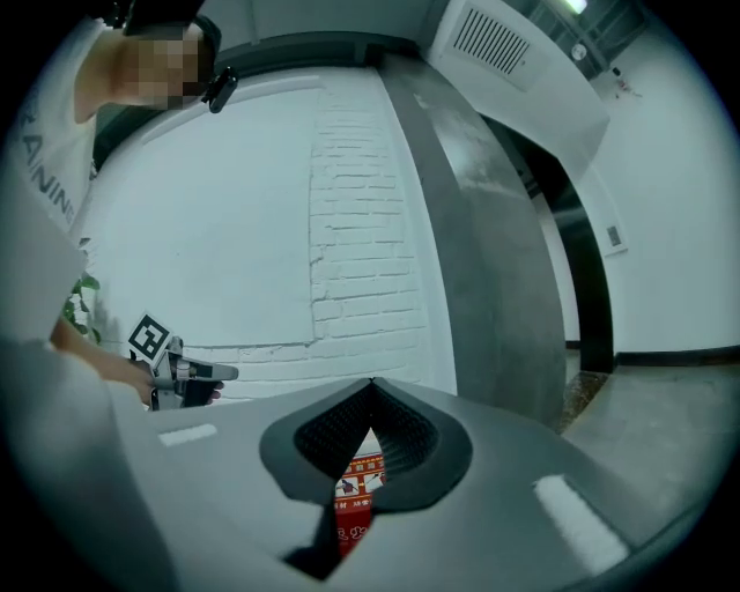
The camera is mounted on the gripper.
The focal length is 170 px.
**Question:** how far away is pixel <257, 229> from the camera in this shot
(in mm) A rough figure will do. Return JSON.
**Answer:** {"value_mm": 555}

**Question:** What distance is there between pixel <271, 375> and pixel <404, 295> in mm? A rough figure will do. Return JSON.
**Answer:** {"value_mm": 521}

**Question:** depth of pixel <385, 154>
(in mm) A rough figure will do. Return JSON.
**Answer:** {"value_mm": 684}

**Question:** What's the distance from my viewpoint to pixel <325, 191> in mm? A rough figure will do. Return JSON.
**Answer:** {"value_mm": 617}

